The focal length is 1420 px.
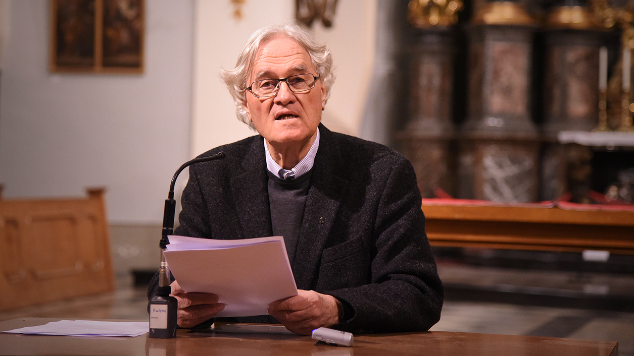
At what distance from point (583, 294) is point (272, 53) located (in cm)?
906

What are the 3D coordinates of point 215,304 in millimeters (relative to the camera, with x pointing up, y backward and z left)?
(-312, -3494, 249)

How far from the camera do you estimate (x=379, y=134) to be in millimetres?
18907

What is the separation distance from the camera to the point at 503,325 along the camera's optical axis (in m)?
10.8

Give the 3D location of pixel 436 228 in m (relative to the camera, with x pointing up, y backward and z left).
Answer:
(-0.26, -7.45, -0.63)

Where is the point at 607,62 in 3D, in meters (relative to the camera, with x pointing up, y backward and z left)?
(1.52, -18.68, -3.82)

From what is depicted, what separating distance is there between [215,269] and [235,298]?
9.2 inches

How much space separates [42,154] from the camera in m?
18.1

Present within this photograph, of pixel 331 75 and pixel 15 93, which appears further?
pixel 15 93

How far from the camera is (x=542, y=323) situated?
36.4ft

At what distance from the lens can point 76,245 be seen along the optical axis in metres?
13.5

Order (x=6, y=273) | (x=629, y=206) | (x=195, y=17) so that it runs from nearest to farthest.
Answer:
1. (x=629, y=206)
2. (x=6, y=273)
3. (x=195, y=17)

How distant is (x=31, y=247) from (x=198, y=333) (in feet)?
29.5

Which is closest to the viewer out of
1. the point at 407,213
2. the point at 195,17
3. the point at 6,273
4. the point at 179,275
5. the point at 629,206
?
the point at 179,275

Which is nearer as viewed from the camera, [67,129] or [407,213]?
[407,213]

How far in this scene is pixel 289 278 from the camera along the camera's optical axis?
3238 mm

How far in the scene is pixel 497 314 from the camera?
39.7ft

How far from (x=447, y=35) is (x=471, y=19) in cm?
67

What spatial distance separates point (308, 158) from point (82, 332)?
138 cm

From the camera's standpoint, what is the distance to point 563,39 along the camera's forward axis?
1760 cm

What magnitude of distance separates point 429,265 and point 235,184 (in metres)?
0.79

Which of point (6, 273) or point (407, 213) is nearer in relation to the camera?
point (407, 213)

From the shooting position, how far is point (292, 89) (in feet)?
14.6
